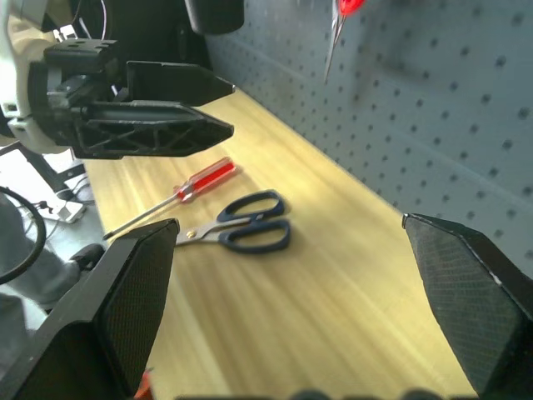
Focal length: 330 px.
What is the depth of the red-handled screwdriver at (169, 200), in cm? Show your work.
True span ≈ 17.1 cm
Edge pixels: (105, 239), (233, 162)
Span in pixels = √((233 - 105)² + (239 - 162)²) = 149 px
Depth = focal length · true span / span in pixels = 330 · 17.1 / 149 = 37.9 cm
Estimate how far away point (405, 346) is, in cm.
23.6
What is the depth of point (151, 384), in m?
0.244
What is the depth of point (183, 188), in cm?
38.1
